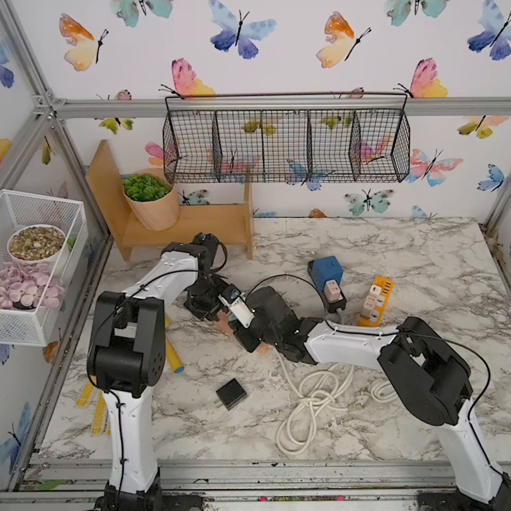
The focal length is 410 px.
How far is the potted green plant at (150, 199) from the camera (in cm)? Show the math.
Edge pixels: (150, 168), (150, 230)
True size ≈ 16.6 cm
Apparent size = 230 - 168 = 62 px
Depth = focal length · true size / apparent size = 410 · 16.6 / 62 = 109.8 cm
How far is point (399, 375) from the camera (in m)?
0.541
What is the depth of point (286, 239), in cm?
120.3
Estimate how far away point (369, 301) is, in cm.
97.0
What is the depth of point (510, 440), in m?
0.847
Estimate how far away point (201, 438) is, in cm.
84.8
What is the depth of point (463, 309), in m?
1.045
